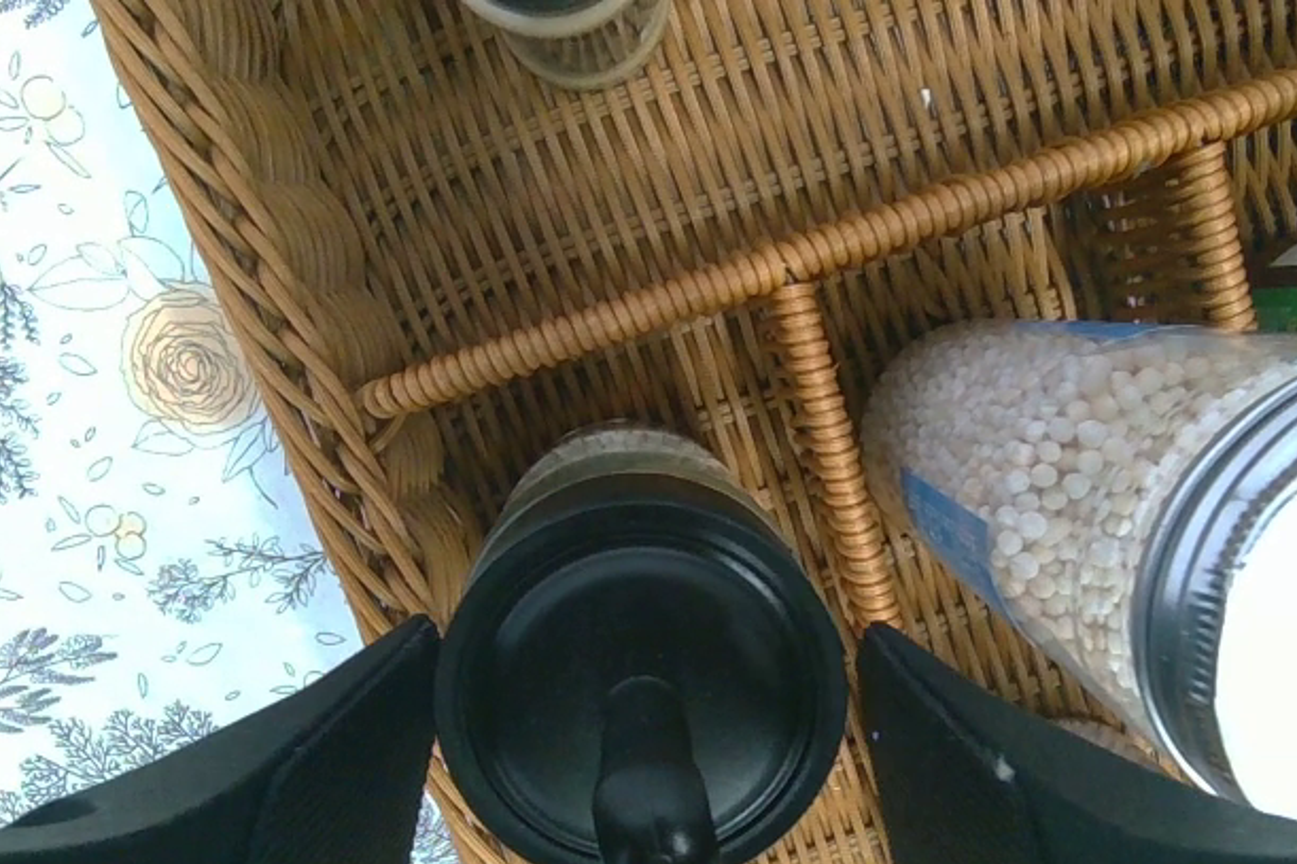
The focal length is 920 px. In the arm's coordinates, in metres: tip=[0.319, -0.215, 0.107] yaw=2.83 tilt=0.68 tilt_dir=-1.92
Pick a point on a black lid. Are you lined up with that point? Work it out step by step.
Black lid: at (640, 631)
Spot straight below the gripper: (653, 634)
Offset right in the image ≈ -0.002 m
Offset up in the image ≈ 0.007 m
Image right, in the arm's axes = (cos(yaw), sin(yaw)) = (cos(2.83), sin(2.83)) = (-0.952, 0.307)
Image up, in the arm's axes = (-sin(yaw), cos(yaw)) = (-0.307, -0.952)
Move = offset right · image right + offset up · image up = -0.002 · (-0.952, 0.307) + 0.007 · (-0.307, -0.952) = (0.000, -0.007) m
Target = tip + move = (0.319, -0.215) + (0.000, -0.007) = (0.319, -0.222) m
Length of the move = √(0.000² + (-0.007)²) = 0.007 m
Lined up (within 0.02 m)? 0.007 < 0.02, so yes
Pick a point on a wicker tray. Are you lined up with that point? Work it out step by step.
Wicker tray: at (521, 260)
Spot straight below the gripper: (653, 634)
Offset right in the image ≈ -0.031 m
Offset up in the image ≈ 0.067 m
Image right, in the arm's axes = (cos(yaw), sin(yaw)) = (cos(2.83), sin(2.83)) = (-0.952, 0.307)
Image up, in the arm's axes = (-sin(yaw), cos(yaw)) = (-0.307, -0.952)
Move = offset right · image right + offset up · image up = -0.031 · (-0.952, 0.307) + 0.067 · (-0.307, -0.952) = (0.009, -0.073) m
Target = tip + move = (0.319, -0.215) + (0.009, -0.073) = (0.328, -0.288) m
Length of the move = √(0.009² + (-0.073)²) = 0.074 m
Lined up (within 0.02 m)? 0.074 ≥ 0.02, so no
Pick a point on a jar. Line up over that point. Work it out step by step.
Jar: at (1090, 455)
Spot straight below the gripper: (653, 634)
Offset right in the image ≈ 0.059 m
Offset up in the image ≈ 0.032 m
Image right, in the arm's axes = (cos(yaw), sin(yaw)) = (cos(2.83), sin(2.83)) = (-0.952, 0.307)
Image up, in the arm's axes = (-sin(yaw), cos(yaw)) = (-0.307, -0.952)
Move = offset right · image right + offset up · image up = 0.059 · (-0.952, 0.307) + 0.032 · (-0.307, -0.952) = (-0.066, -0.012) m
Target = tip + move = (0.319, -0.215) + (-0.066, -0.012) = (0.253, -0.227) m
Length of the move = √((-0.066)² + (-0.012)²) = 0.067 m
Lined up before moving (within 0.02 m)? 0.067 ≥ 0.02, so no
